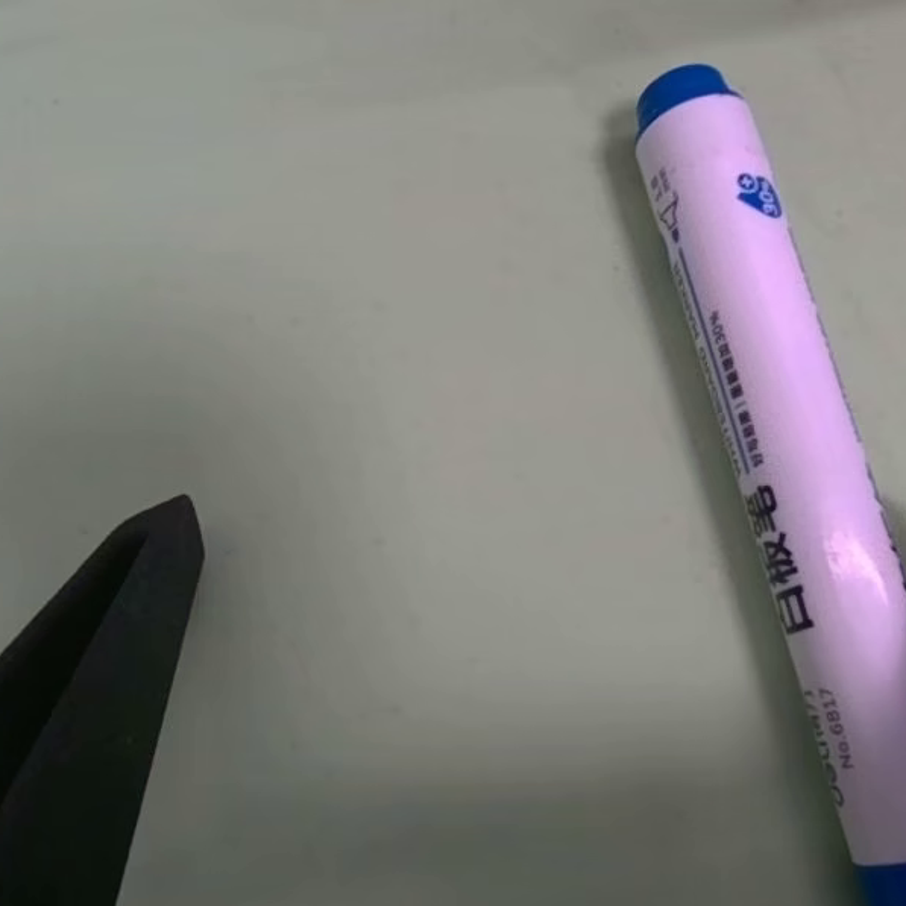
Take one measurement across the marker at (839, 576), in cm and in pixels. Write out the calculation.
Actual size ≈ 1.6 cm
Endpoints: (773, 598), (898, 557)
Size in the image = √((898 - 773)² + (598 - 557)²) = 132 px
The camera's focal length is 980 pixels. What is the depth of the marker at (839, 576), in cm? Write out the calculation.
Depth = focal length × actual size / size in the image = 980 × 1.6 / 132 = 11.9 cm
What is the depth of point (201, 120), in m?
0.150
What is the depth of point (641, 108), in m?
0.138
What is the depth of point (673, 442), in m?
0.138
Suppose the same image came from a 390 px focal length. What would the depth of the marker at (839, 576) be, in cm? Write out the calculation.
Depth = focal length × actual size / size in the image = 390 × 1.6 / 132 = 4.7 cm
